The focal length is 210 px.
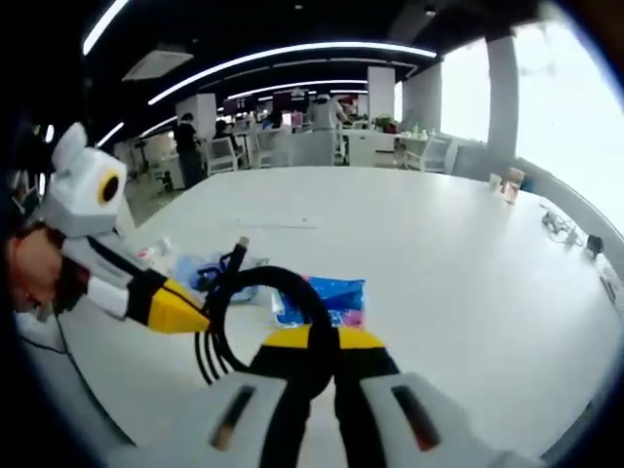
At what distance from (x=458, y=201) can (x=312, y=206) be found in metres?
0.537

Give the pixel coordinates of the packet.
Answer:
(327, 297)

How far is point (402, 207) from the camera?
585mm

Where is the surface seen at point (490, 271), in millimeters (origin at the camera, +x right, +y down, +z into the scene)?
(370, 76, 325)

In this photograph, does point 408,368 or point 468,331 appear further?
point 468,331

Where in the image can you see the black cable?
[255, 302]

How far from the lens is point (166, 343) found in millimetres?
227

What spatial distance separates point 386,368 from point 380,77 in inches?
234.32

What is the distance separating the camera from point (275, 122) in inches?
103.64

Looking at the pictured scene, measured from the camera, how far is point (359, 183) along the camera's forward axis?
29.96 inches

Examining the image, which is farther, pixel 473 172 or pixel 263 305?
pixel 473 172

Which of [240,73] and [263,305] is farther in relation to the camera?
[240,73]

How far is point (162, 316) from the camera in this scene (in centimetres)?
9.6

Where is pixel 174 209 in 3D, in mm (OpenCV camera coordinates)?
(-619, -116, 696)

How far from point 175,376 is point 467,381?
40.4 cm

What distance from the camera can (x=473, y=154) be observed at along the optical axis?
6.670ft

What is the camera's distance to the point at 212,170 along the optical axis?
261.0cm

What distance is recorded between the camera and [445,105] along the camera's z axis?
9.385 ft

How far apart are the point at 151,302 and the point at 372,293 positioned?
0.303m
